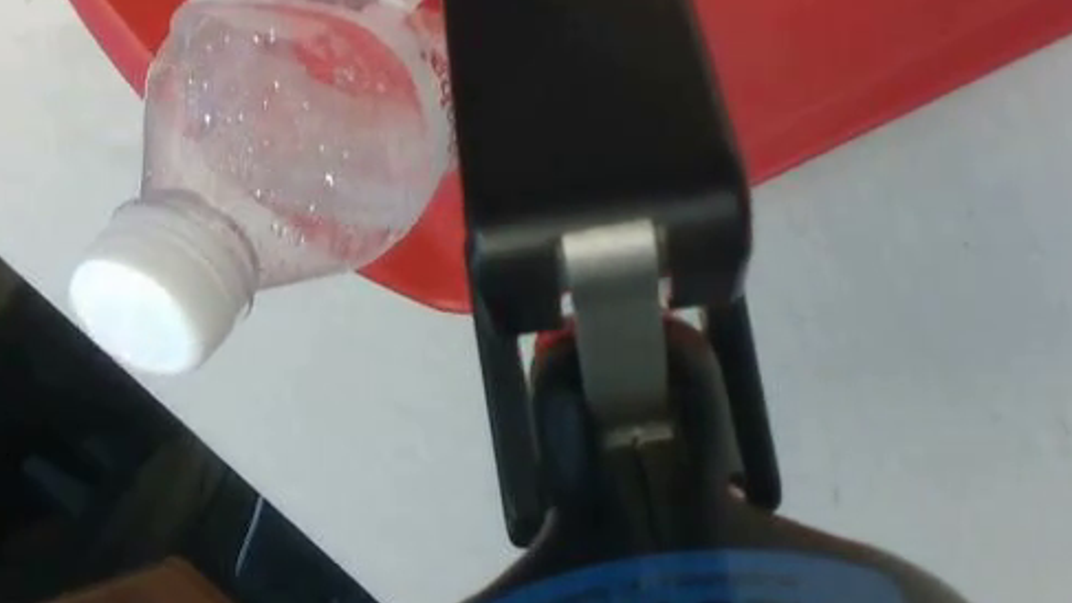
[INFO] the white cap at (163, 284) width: 3.1 cm
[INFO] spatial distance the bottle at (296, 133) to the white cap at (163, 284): 4.4 cm
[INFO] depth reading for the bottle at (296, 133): 27.3 cm
